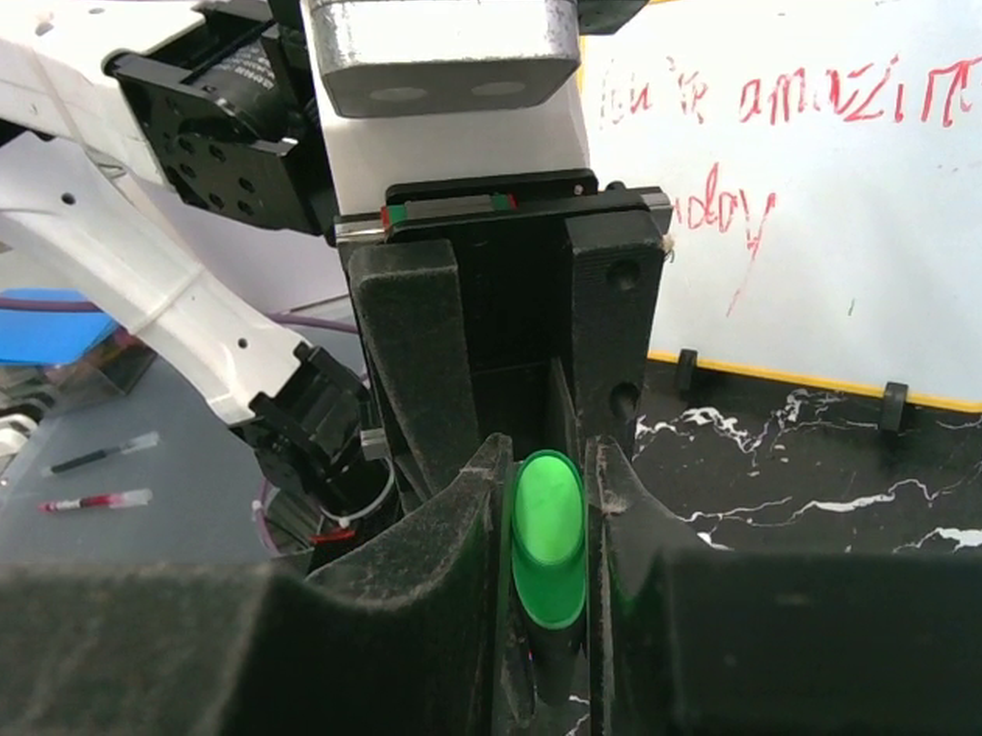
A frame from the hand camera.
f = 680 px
[request] State the distance between the gripper fingertips and the whiteboard at column 839, row 120. [inches] Just the number.
[reply] 15.2
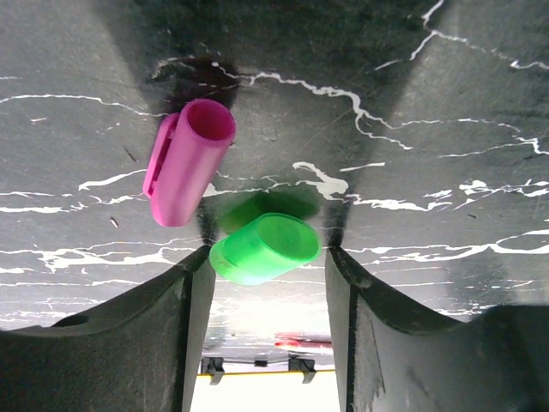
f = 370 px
[request] State the distance between the gripper fingertips and the magenta cap at column 195, row 137. [inches] Just the number.
[reply] 3.4
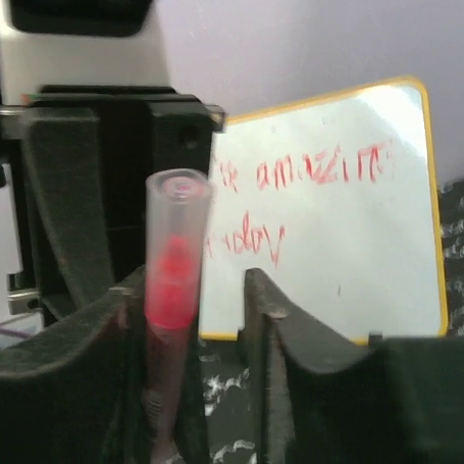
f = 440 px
[request] State the distance between the gripper fingertips and the yellow-rimmed whiteboard at column 324, row 218. [inches] Just the number.
[reply] 14.5
